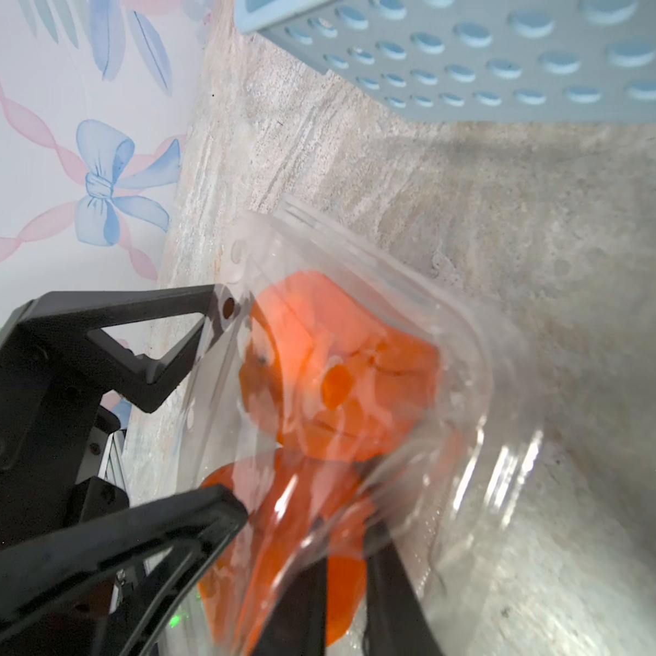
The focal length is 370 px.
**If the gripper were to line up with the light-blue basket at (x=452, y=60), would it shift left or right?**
Right

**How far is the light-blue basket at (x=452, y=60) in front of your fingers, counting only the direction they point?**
5.4 centimetres

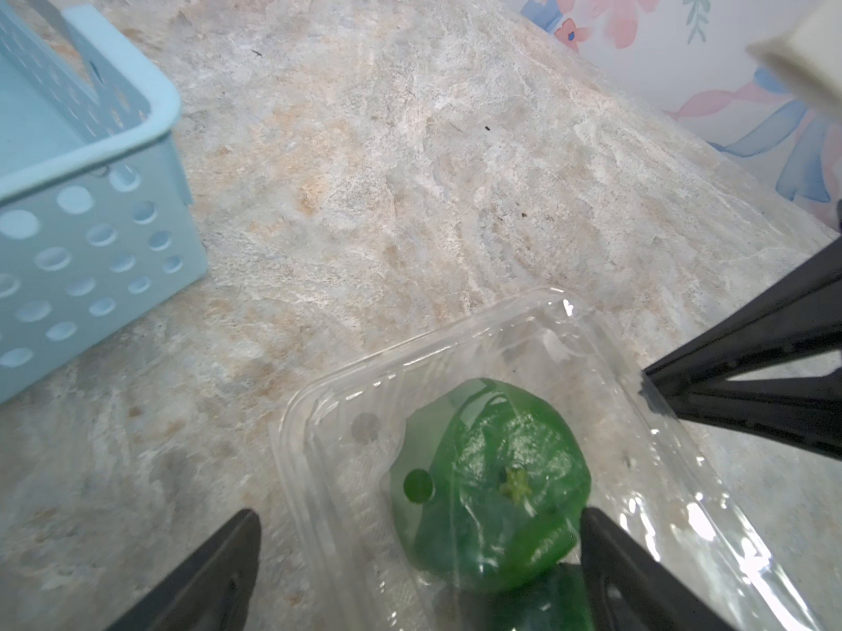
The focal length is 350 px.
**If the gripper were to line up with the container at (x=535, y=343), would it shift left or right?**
Right

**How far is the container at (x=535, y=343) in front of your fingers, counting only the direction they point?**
12.8 centimetres

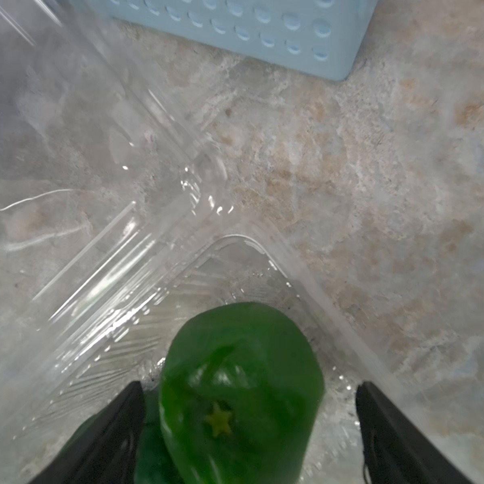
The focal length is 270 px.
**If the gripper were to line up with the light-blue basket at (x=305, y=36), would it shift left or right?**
Right

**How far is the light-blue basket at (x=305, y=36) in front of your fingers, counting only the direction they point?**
9.9 centimetres

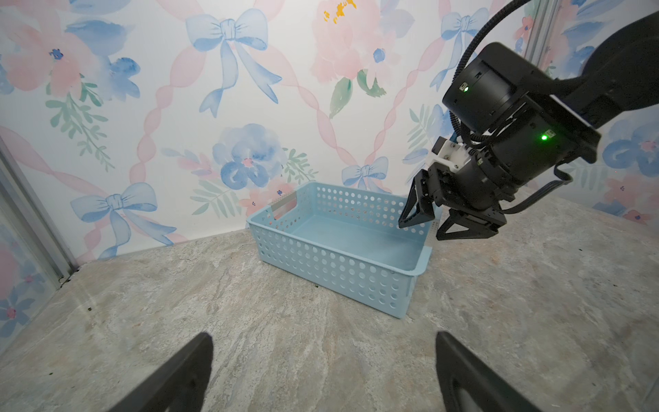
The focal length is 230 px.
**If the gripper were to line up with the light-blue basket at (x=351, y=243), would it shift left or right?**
Right

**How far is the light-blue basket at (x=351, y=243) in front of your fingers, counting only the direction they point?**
32.7 centimetres

